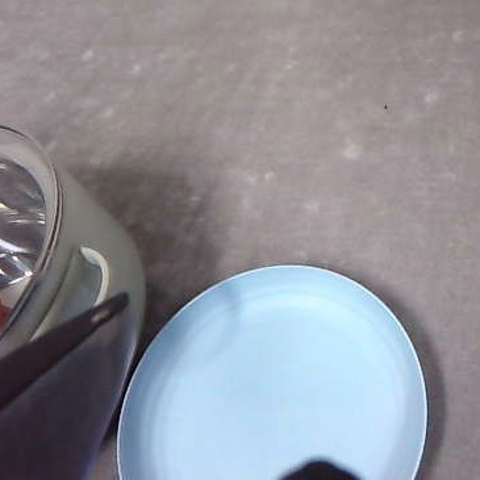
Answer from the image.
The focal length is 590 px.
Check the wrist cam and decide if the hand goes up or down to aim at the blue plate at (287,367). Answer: down
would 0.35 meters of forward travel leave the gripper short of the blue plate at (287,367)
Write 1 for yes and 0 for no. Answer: 0
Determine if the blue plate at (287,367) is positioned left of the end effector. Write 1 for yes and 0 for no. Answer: 1
